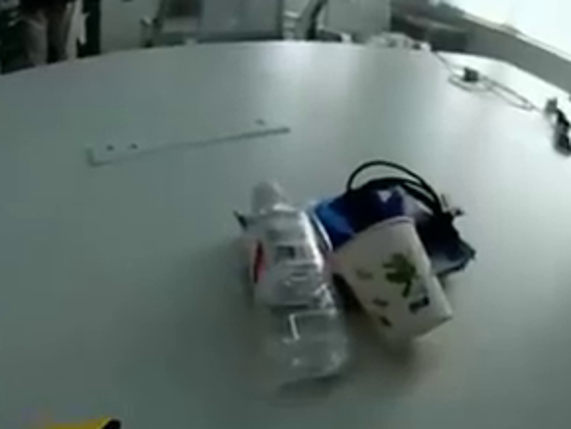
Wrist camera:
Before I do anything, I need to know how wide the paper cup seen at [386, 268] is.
5.6 cm
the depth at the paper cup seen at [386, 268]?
29.1 cm
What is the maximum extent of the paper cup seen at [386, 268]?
8.4 cm
